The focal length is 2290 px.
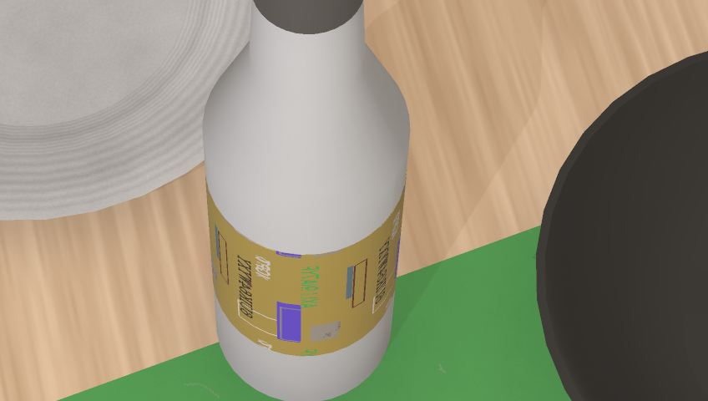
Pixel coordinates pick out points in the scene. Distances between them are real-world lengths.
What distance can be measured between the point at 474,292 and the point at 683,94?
0.10 metres

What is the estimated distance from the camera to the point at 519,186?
808mm

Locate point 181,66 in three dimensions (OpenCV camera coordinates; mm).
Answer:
(-62, -48, 819)

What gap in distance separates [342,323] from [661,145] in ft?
0.47

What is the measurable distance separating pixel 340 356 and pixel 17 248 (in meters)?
0.13

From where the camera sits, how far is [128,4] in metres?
0.83

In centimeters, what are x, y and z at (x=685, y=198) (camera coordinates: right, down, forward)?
(11.5, -0.1, 79.5)

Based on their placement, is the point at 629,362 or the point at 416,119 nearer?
the point at 629,362

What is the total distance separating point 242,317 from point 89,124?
12.1 centimetres

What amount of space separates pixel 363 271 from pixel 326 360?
0.192 ft

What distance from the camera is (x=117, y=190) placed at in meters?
0.79

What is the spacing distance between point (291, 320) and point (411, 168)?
11.9cm

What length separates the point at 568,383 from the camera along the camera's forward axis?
724 millimetres

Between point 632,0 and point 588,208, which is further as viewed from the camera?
point 632,0

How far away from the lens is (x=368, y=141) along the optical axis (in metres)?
0.64

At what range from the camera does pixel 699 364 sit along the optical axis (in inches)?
30.48

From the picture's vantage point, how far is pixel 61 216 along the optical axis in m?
0.78

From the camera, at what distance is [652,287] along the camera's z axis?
0.79m

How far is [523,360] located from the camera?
0.78m

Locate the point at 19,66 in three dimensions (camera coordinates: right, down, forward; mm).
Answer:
(-120, -48, 821)
